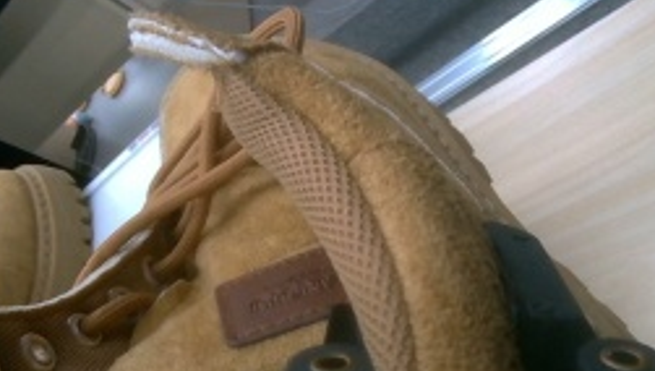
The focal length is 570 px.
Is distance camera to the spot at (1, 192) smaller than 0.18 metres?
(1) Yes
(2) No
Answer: (2)
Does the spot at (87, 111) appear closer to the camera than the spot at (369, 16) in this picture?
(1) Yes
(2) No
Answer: (2)
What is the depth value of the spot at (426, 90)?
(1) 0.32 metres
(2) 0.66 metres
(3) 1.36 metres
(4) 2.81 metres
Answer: (3)
